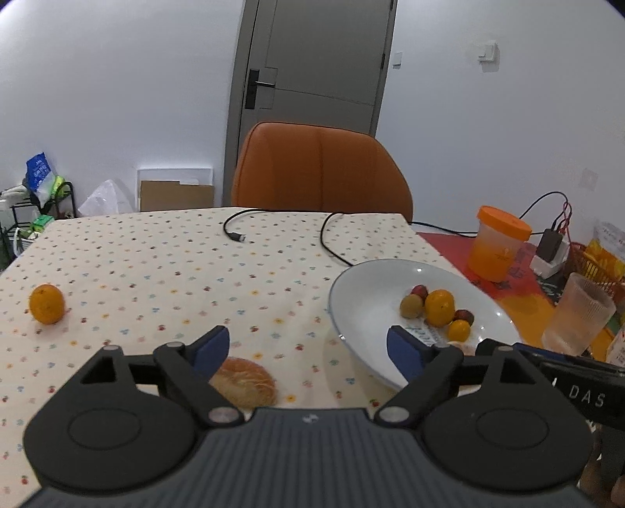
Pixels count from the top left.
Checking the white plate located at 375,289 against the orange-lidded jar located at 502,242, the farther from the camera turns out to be the orange-lidded jar.
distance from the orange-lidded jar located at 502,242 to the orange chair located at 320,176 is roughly 44.0 centimeters
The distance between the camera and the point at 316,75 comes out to 140.3 centimeters.
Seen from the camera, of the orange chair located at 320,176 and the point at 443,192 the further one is the point at 443,192.
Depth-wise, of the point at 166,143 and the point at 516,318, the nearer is the point at 516,318.
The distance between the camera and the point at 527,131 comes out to 67.9 centimeters.
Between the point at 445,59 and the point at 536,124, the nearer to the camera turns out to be the point at 536,124.
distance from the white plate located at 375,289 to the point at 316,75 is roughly 153.7 centimeters
